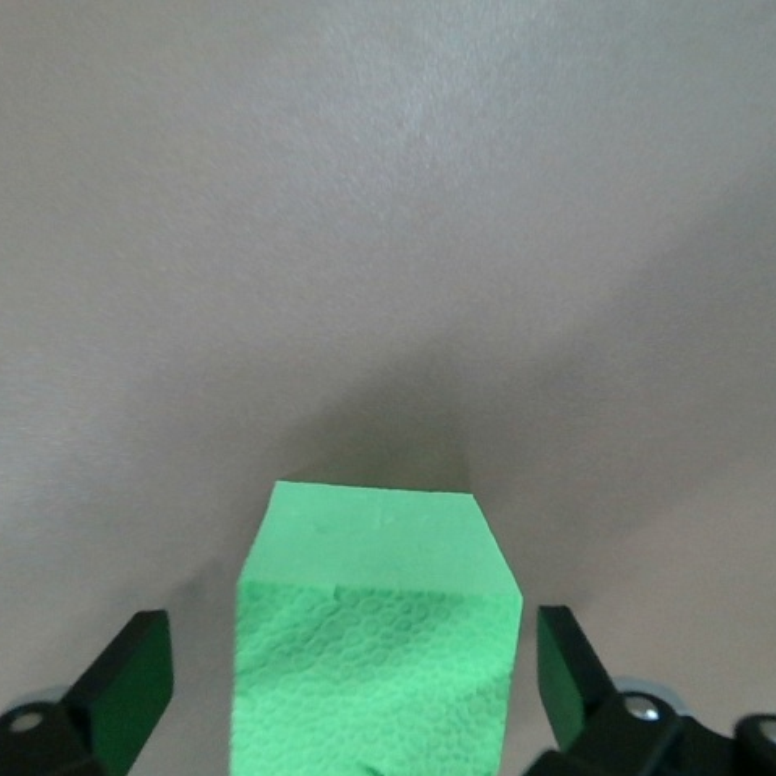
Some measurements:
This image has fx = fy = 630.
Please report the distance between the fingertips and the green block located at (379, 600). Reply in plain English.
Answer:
Straight-line range from the fingertips to the green block located at (379, 600): 4.0 cm.
